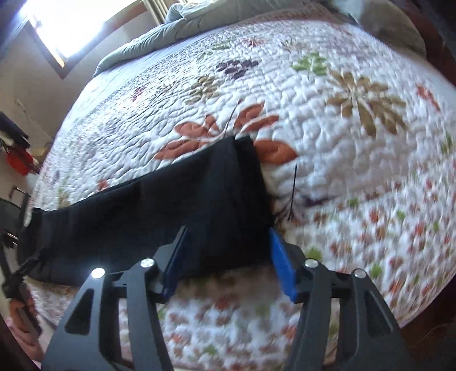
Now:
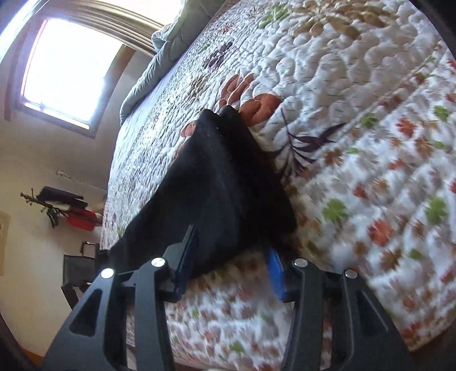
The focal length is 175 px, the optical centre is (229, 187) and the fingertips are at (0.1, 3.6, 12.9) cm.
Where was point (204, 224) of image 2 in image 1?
[194, 232]
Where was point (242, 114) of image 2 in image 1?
[257, 149]
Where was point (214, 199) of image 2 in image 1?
[210, 214]
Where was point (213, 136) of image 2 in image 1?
[229, 161]
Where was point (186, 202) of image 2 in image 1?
[172, 205]
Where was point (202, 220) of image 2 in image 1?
[191, 228]
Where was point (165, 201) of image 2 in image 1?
[146, 198]
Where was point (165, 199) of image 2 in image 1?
[147, 196]
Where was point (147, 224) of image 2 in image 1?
[113, 210]
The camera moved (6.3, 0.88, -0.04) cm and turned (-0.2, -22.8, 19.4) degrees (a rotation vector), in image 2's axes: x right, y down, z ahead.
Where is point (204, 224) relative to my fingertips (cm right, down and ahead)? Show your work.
In image 1: (194, 232)
Lens distortion: small
Corrected for the turn = (194, 232) rotated by (0.2, 22.8, -19.4) degrees = (281, 229)
Parallax in x = 281 - 204 = 77 px
Pixels from centre = 281 - 229 = 52 px
Depth = (focal length · move right - pixels from centre · move ahead) / parallax = (175 · 6.3 - 52 · (-0.04)) / 77 = (1102.5 - (-2.08)) / 77 = 1104.58 / 77 = 14.3 cm
Right of the camera = (x - centre x) · depth / focal length = (204 - 229) · 14.3 / 175 = -2.0 cm
Down from the camera = (y - centre y) · depth / focal length = (224 - 187) · 14.3 / 175 = 3.0 cm
Offset = (right, down, depth) - fingertips = (-2.0, 3.0, 14.3) - (0.1, 3.6, 12.9) = (-2.1, -0.6, 1.4) cm
Between the fingers? maybe
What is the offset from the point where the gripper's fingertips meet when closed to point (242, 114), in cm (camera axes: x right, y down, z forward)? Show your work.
In image 1: (257, 149)
Lens distortion: small
Corrected for the turn = (257, 149) rotated by (0.2, 22.8, -19.4) degrees = (319, 122)
Parallax in x = 319 - 242 = 77 px
Pixels from centre = 319 - 229 = 90 px
Depth = (focal length · move right - pixels from centre · move ahead) / parallax = (175 · 6.3 - 90 · (-0.04)) / 77 = (1102.5 - (-3.6)) / 77 = 1106.1 / 77 = 14.4 cm
Right of the camera ≈ 1.1 cm
Down from the camera ≈ -6.3 cm
Offset = (right, down, depth) - fingertips = (1.1, -6.3, 14.4) - (0.1, 3.6, 12.9) = (1.0, -9.9, 1.5) cm
Between the fingers? no
